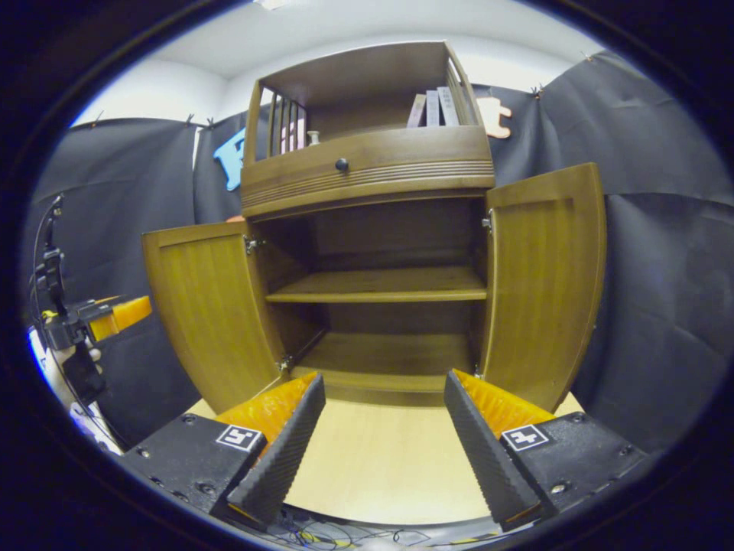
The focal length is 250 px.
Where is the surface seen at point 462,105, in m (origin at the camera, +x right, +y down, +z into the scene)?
(0.236, -0.503, 0.445)

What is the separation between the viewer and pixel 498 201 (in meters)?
0.349

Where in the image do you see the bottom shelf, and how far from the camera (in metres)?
(381, 356), 0.700 metres

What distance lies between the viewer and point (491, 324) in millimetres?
440

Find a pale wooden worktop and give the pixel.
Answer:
(381, 458)

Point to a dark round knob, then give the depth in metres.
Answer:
(342, 164), 0.422 metres

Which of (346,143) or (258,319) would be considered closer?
(346,143)

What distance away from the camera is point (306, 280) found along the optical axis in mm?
686

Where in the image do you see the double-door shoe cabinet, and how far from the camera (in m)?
[366, 184], 0.436 m

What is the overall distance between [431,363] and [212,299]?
58.8cm

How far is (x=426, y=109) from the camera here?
0.577 metres

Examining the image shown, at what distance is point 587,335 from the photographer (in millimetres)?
151

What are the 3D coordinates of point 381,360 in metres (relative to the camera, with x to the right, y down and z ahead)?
(0.039, 0.285, 0.679)

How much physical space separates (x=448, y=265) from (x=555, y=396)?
51.8cm

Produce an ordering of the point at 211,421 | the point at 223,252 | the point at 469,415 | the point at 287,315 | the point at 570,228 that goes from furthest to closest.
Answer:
the point at 287,315
the point at 223,252
the point at 570,228
the point at 469,415
the point at 211,421

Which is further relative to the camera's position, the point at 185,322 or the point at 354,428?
the point at 354,428

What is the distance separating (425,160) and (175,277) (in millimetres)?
534

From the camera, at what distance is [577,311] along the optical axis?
168 millimetres

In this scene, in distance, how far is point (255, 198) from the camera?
491mm

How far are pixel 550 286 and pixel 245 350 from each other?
2.025 feet

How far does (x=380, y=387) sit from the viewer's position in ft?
1.828
